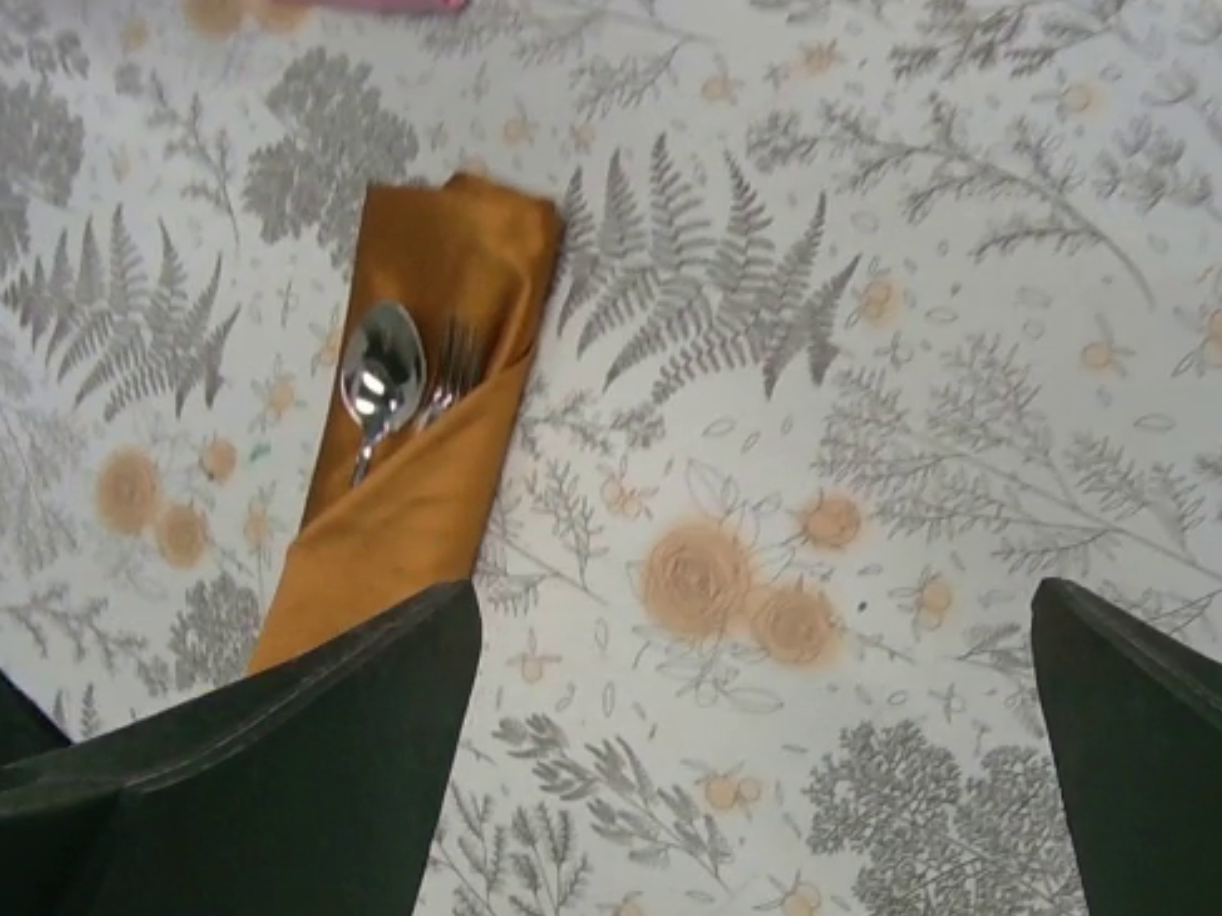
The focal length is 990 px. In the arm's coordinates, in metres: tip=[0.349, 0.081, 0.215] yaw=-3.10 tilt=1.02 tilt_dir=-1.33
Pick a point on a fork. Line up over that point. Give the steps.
Fork: at (462, 352)
Where the gripper would land: (935, 597)
Offset right in the picture: about -0.179 m
Offset up in the picture: about 0.094 m
Picture right, in the arm's axes = (cos(yaw), sin(yaw)) = (cos(-3.10), sin(-3.10)) = (-0.999, -0.042)
Picture up, in the arm's axes = (-sin(yaw), cos(yaw)) = (0.042, -0.999)
Move = offset right * picture right + offset up * picture up = -0.179 * (-0.999, -0.042) + 0.094 * (0.042, -0.999) = (0.183, -0.086) m
Target = tip + move = (0.349, 0.081) + (0.183, -0.086) = (0.532, -0.005) m
Length of the move = sqrt(0.183^2 + (-0.086)^2) = 0.202 m
Already lined up (within 0.02 m)? 0.202 >= 0.02, so no
